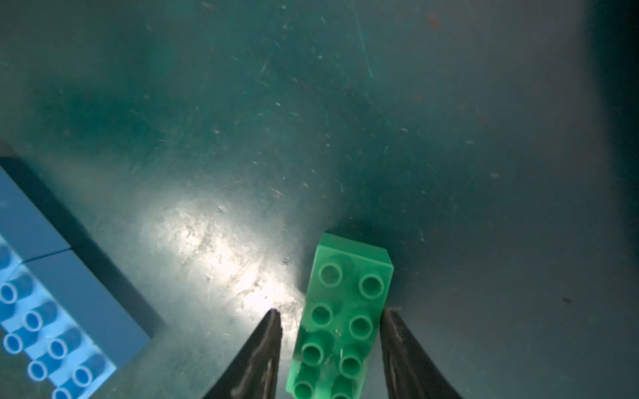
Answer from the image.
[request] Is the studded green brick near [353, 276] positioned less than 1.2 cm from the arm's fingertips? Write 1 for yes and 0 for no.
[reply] 0
